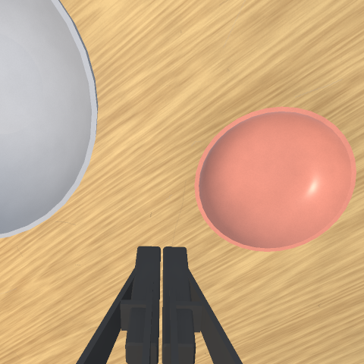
Left of the end effector or right of it, where's the bowl at pixel (275, 179)?
Answer:
right
Would moving the gripper 30 cm in its pointing direction leave it still before the bowl at pixel (275, 179)?
Answer:
No.
